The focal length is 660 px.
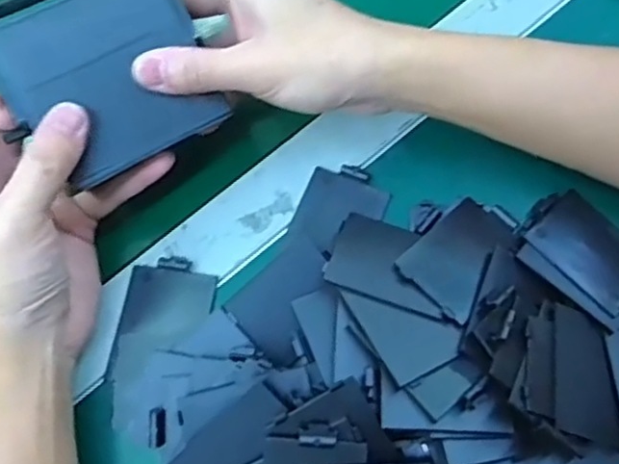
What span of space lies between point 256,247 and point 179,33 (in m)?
0.12

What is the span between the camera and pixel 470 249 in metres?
0.33

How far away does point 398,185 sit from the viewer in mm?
360

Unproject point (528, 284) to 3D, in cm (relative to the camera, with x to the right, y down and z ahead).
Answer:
(10.9, 2.6, 31.9)

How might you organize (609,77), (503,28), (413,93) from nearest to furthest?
(609,77)
(413,93)
(503,28)

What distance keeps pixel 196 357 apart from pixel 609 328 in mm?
202

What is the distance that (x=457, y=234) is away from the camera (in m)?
0.34

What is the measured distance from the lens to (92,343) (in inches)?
13.94

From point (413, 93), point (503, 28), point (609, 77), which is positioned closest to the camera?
point (609, 77)

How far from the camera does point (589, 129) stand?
290 millimetres

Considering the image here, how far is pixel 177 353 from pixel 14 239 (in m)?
0.09

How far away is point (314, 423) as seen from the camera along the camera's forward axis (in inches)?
11.83

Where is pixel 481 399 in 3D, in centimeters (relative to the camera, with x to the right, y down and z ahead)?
(7.9, 7.7, 29.8)

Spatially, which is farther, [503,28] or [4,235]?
[503,28]

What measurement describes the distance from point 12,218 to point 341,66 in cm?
15.3

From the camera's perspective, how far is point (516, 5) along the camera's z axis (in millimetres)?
378

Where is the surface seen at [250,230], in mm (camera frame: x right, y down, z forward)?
(-30, -1, 365)

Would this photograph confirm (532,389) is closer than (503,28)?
Yes

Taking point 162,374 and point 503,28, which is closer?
point 162,374

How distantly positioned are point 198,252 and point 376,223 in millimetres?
97

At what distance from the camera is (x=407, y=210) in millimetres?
353

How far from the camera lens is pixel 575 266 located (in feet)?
1.05
